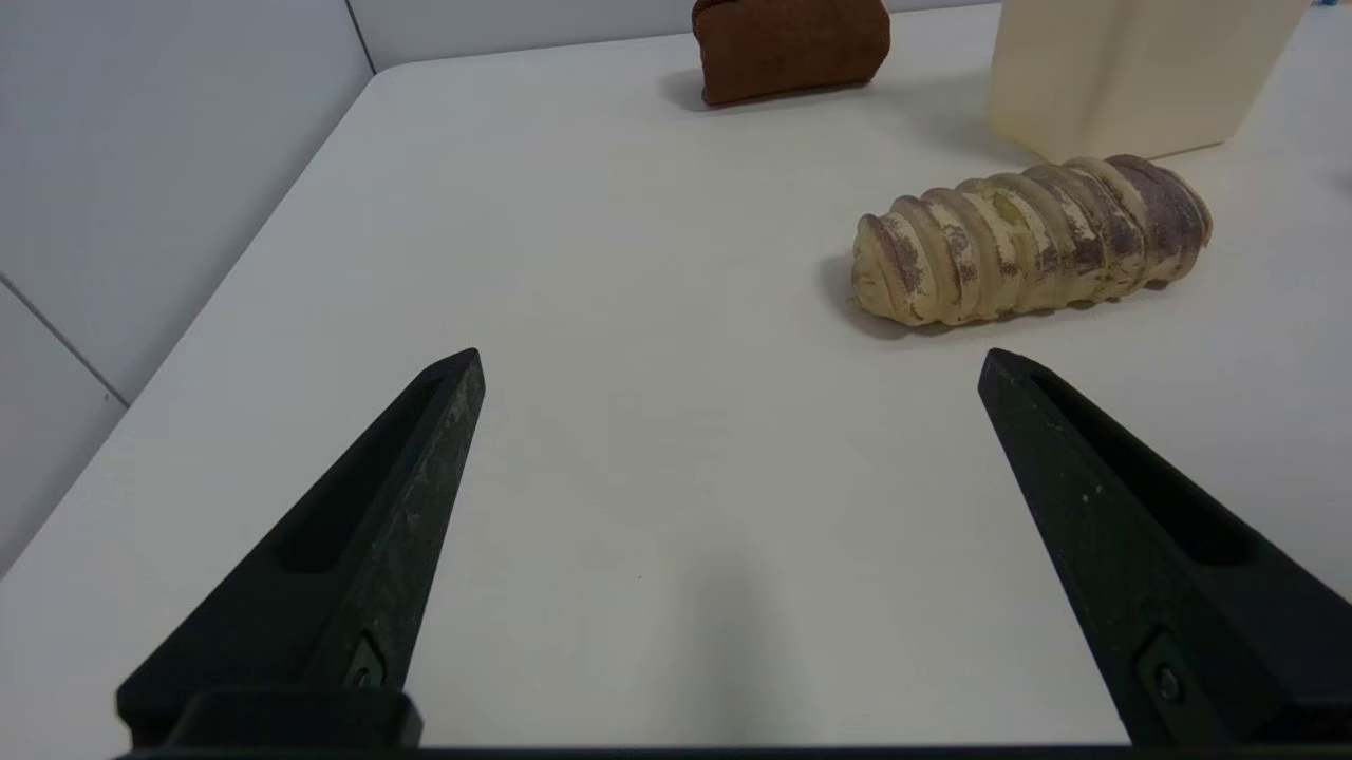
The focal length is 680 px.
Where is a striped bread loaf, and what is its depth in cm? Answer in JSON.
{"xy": [1030, 241], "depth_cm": 26.9}
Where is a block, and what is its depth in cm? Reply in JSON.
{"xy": [789, 48], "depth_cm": 44.2}
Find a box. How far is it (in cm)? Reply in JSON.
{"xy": [1135, 73], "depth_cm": 32.4}
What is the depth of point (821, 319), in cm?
30.0
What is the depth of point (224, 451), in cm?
27.8
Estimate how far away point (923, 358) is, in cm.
27.6
